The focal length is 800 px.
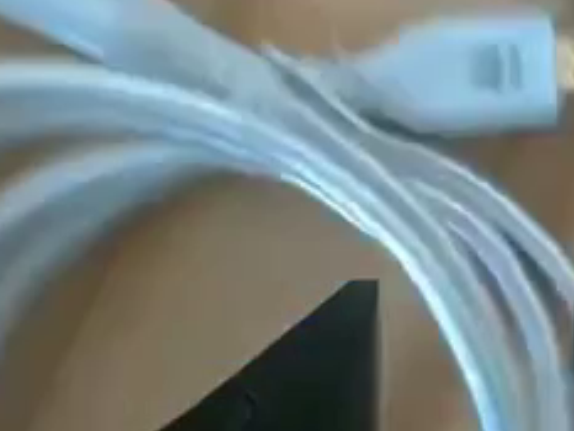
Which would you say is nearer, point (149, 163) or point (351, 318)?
point (351, 318)

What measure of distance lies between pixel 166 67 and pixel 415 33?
0.041m

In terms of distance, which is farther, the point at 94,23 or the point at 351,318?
the point at 94,23

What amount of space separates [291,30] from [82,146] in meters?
0.041

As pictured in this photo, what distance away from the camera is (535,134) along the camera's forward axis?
147 mm

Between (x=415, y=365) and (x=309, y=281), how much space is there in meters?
0.026

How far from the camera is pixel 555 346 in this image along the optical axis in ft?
0.450

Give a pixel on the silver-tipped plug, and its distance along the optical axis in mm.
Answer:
(471, 75), 130 mm

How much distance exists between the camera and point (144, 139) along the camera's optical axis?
0.135m

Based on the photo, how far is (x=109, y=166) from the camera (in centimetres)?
13.5

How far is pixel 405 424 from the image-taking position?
154 millimetres

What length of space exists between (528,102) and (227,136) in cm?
5.0

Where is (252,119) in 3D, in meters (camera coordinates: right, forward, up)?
(-0.005, 0.125, 0.015)

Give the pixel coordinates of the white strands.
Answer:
(449, 262)

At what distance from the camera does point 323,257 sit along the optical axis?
147 mm

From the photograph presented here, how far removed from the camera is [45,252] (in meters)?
0.143

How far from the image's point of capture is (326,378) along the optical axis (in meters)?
0.078

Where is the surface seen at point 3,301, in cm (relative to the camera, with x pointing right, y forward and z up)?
(-4.7, 14.4, -1.4)
